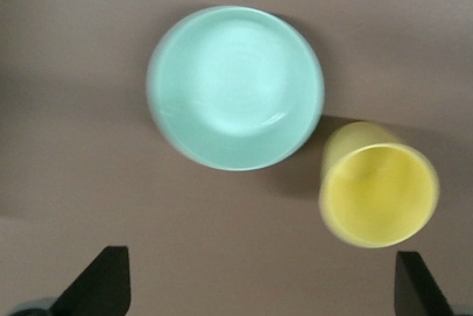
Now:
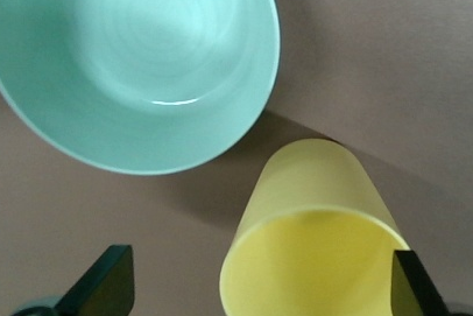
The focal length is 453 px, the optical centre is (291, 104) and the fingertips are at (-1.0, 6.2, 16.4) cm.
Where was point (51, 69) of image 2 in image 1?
[192, 125]
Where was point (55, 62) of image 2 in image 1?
[192, 121]
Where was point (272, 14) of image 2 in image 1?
[305, 55]
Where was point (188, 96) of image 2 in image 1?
[267, 119]
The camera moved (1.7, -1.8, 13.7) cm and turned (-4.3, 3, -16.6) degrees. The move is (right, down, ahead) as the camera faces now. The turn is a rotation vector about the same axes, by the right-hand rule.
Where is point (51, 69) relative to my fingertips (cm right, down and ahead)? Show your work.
In image 1: (192, 125)
Lens distortion: small
With the camera's turn undone = (192, 125) rotated by (4.3, -3, 16.6) degrees = (170, 58)
Shift in x = 170 - 51 = 119 px
Pixels from centre = 170 - 291 = -121 px
Depth = (focal length * move right - pixels from centre * move ahead) / shift = (453 * 1.7 - (-121) * 13.7) / 119 = (770.1 - (-1657.7)) / 119 = 2427.8 / 119 = 20.4 cm
Right of the camera = (x - centre x) * depth / focal length = (51 - 291) * 20.4 / 453 = -10.8 cm
Down from the camera = (y - centre y) * depth / focal length = (69 - 104) * 20.4 / 453 = -1.6 cm
Offset = (right, down, depth) - fingertips = (-10.8, -1.6, 20.4) - (-1.0, 6.2, 16.4) = (-9.8, -7.8, 4.0) cm
Between the fingers? no
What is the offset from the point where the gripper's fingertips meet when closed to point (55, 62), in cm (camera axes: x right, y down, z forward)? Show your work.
In image 1: (192, 121)
Lens distortion: small
With the camera's turn undone = (192, 121) rotated by (4.3, -3, 16.6) degrees = (171, 55)
Shift in x = 171 - 55 = 116 px
Pixels from centre = 171 - 291 = -120 px
Depth = (focal length * move right - pixels from centre * move ahead) / shift = (453 * 1.7 - (-120) * 13.7) / 116 = (770.1 - (-1644)) / 116 = 2414.1 / 116 = 20.8 cm
Right of the camera = (x - centre x) * depth / focal length = (55 - 291) * 20.8 / 453 = -10.8 cm
Down from the camera = (y - centre y) * depth / focal length = (62 - 104) * 20.8 / 453 = -1.9 cm
Offset = (right, down, depth) - fingertips = (-10.8, -1.9, 20.8) - (-1.0, 6.2, 16.4) = (-9.8, -8.1, 4.4) cm
Between the fingers? no
